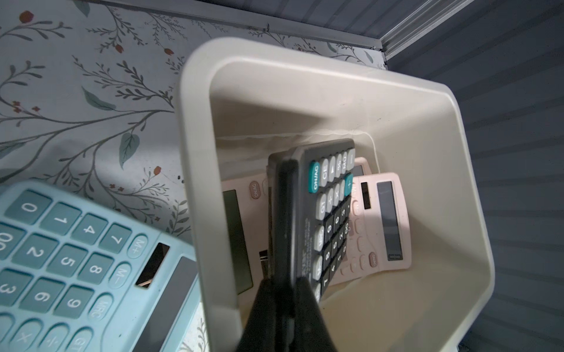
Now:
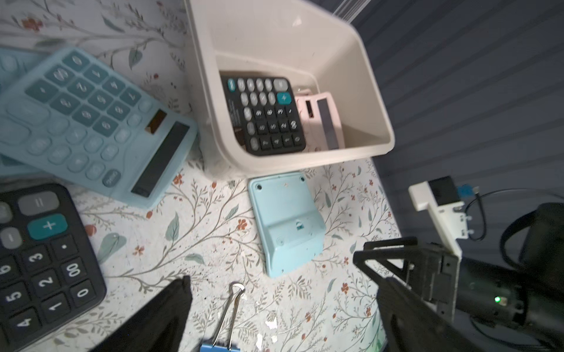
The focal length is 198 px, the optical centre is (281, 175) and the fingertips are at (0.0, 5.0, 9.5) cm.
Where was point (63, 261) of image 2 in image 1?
out of view
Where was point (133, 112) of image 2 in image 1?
[119, 263]
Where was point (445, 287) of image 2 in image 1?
out of view
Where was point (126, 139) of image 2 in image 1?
[106, 310]
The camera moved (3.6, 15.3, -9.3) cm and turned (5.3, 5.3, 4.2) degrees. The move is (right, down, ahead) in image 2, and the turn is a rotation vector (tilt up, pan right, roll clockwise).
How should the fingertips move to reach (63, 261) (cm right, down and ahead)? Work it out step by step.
Same point in image 1: out of view, so can't triangulate
Estimated depth ≈ 17.8 cm
Right of the camera ≈ -19.7 cm
Down from the camera ≈ 7.3 cm
Offset = (right, down, depth) − fingertips = (-19.7, 7.3, 17.8) − (0.0, 5.0, 9.5) = (-19.7, 2.3, 8.3) cm
If I closed now, would that point be between the fingertips? no
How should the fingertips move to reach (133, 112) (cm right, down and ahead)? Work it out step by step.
Same point in image 1: (119, 263)
Lens distortion: small
Corrected for the turn = (119, 263) rotated by (-5.3, -5.3, -4.2) degrees = (85, 309)
Parallax in y = 309 − 112 = 197 px
Pixels from centre = 309 − 175 = 134 px
Depth = (focal length × move down − pixels from centre × move ahead) / parallax = (198 × 15.3 − 134 × (-9.3)) / 197 = (3029.4 − (-1246.2)) / 197 = 4275.6 / 197 = 21.7 cm
Right of the camera ≈ -16.2 cm
Down from the camera ≈ -6.5 cm
Offset = (right, down, depth) − fingertips = (-16.2, -6.5, 21.7) − (0.0, 5.0, 9.5) = (-16.2, -11.5, 12.2) cm
If I closed now, would that point be between the fingertips? no
